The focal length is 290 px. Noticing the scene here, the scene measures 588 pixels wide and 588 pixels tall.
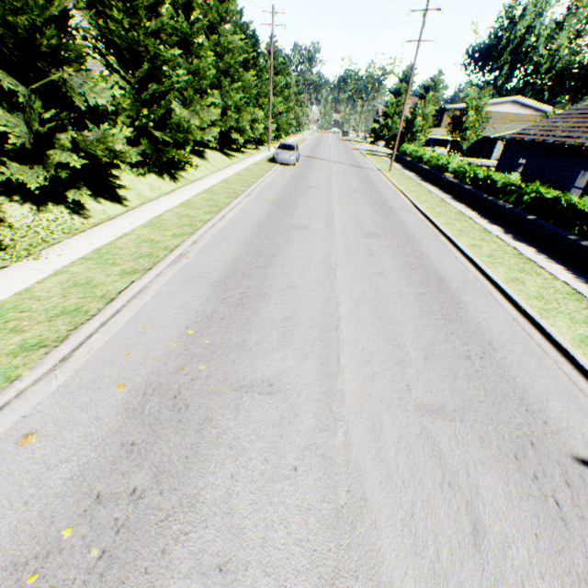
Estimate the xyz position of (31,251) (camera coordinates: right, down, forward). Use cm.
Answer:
(-669, -109, 750)

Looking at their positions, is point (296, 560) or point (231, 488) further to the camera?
point (231, 488)

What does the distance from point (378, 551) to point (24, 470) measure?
12.4 ft

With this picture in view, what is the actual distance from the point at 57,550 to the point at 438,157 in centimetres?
2795

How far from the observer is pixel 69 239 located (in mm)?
8336

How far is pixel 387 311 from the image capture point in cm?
651

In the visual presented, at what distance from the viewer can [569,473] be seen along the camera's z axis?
3.65m

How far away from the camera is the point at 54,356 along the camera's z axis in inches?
178

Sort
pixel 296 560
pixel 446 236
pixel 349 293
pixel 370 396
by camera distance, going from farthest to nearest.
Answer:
pixel 446 236
pixel 349 293
pixel 370 396
pixel 296 560

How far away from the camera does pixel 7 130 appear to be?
7496 mm

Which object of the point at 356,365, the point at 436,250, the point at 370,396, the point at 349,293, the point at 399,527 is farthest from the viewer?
the point at 436,250

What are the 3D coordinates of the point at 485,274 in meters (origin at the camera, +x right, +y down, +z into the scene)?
(5.59, -0.58, 8.59)

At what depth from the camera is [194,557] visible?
2.68 m

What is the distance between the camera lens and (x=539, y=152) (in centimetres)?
1602

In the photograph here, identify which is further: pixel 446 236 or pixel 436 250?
pixel 446 236

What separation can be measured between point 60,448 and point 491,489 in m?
5.04

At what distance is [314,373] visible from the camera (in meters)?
4.76

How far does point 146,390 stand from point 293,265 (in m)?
5.03

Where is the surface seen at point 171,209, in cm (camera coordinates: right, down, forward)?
(-482, -334, 1155)

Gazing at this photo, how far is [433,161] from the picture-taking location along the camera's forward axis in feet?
79.6

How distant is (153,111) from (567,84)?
279 ft

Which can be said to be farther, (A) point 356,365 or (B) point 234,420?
(A) point 356,365

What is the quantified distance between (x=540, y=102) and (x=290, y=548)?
90534 millimetres
